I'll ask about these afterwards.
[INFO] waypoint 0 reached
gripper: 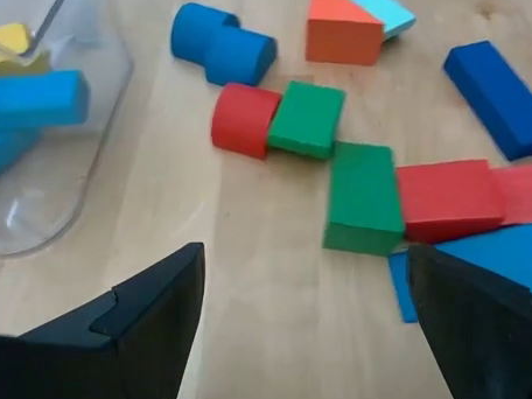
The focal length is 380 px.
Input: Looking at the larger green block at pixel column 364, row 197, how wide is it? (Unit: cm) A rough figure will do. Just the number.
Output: 3
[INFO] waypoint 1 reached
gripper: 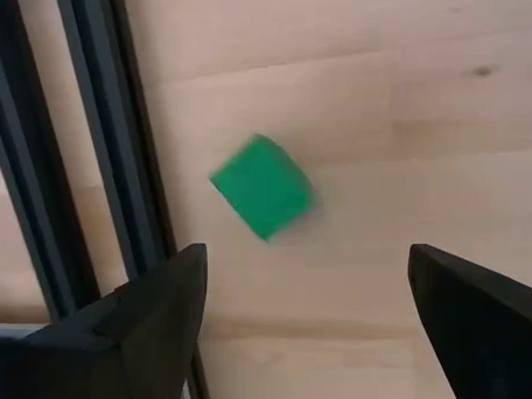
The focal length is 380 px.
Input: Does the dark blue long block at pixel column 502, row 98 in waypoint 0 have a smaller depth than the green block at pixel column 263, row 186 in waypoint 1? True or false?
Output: False.
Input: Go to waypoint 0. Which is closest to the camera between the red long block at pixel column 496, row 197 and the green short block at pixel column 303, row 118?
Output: red long block
